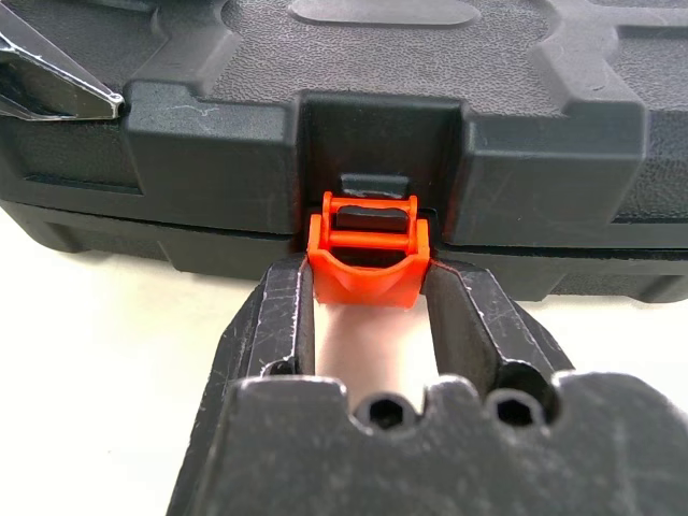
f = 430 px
In terms of depth, which comes first from the camera: the point at column 507, row 340 or the orange latch at pixel column 369, row 258?
[A] the point at column 507, row 340
[B] the orange latch at pixel column 369, row 258
Answer: [A]
Is it more than 20 cm from the camera to the point at column 554, row 255?
[A] No
[B] Yes
Answer: [A]
Who's closer to the camera, the point at column 521, row 112 or the point at column 649, row 313?
[A] the point at column 521, row 112
[B] the point at column 649, row 313
Answer: [A]
For the log: distance between the orange latch at pixel column 369, row 258 and the point at column 91, row 174?
[A] 7.1 cm
[B] 4.6 cm
[C] 2.9 cm
[D] 1.9 cm
Answer: [A]
Compute the depth of the point at column 91, row 174 in camera coordinates.
[A] 1.3 cm
[B] 5.1 cm
[C] 10.4 cm
[D] 2.6 cm
Answer: [C]
How far are the point at column 461, row 90 and the point at column 649, row 313 from each other?
[A] 32.3 cm
[B] 21.5 cm
[C] 14.4 cm
[D] 9.6 cm
Answer: [D]
